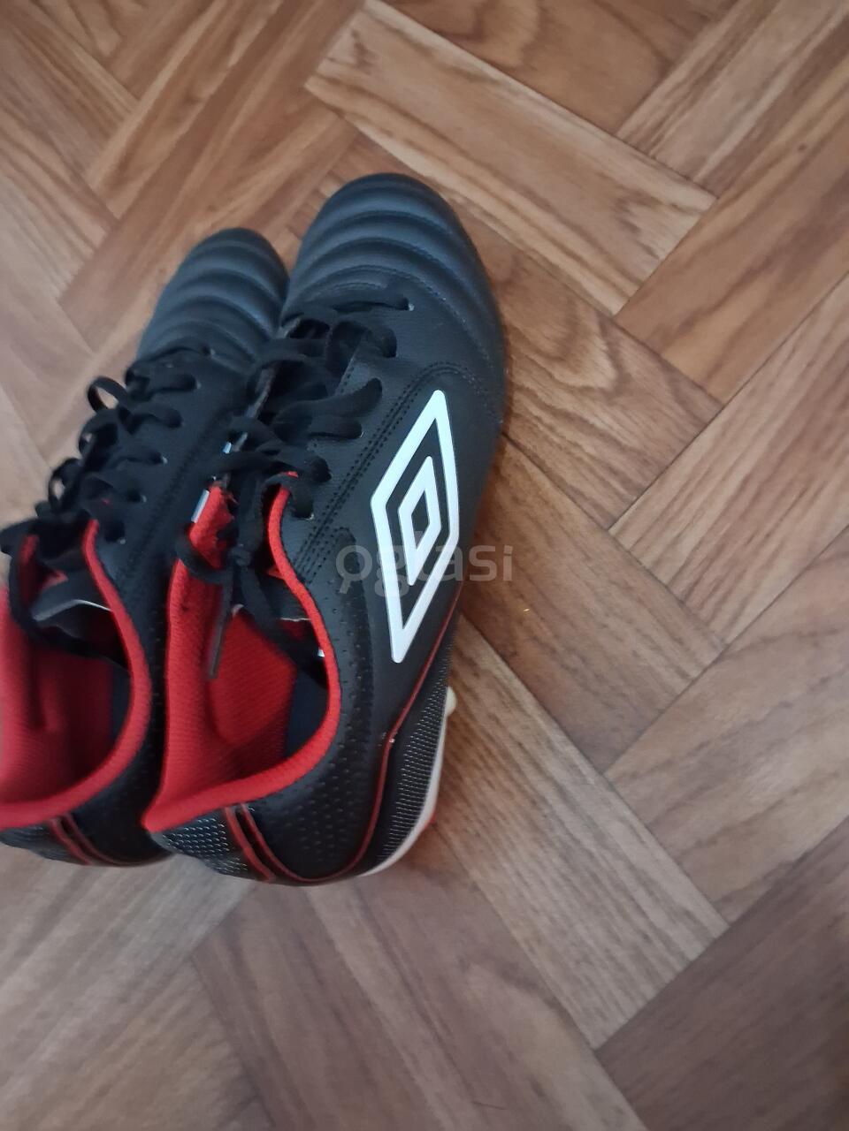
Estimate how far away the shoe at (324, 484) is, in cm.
31.9
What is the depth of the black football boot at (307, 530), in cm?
31.9
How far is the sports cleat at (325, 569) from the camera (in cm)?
31.9
